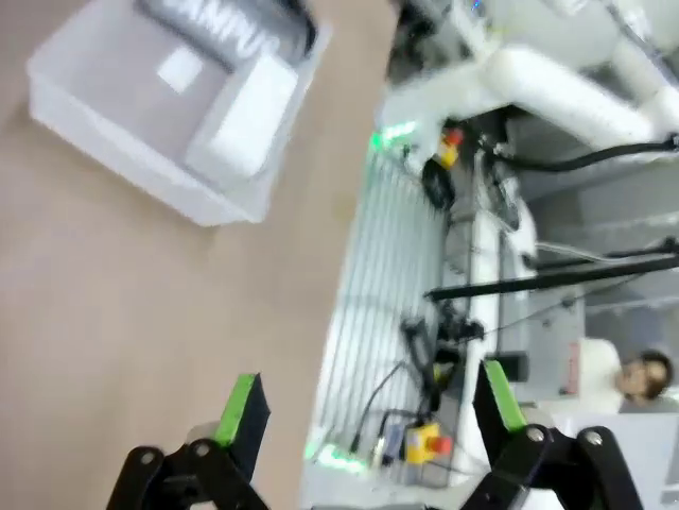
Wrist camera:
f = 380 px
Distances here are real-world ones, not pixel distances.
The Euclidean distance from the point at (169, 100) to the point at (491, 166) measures 97.2 centimeters.
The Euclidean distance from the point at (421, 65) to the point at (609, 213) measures 143.5 centimeters.
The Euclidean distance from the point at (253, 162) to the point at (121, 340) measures 17.9 centimeters.
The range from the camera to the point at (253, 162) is 30.5 centimeters.
